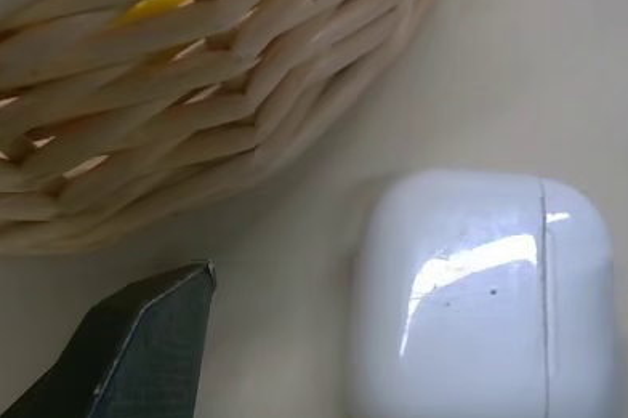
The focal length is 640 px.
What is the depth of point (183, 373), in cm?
8.3
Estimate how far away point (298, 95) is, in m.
0.11
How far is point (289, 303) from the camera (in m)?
0.12
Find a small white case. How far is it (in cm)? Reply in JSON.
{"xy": [486, 322], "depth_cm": 9.9}
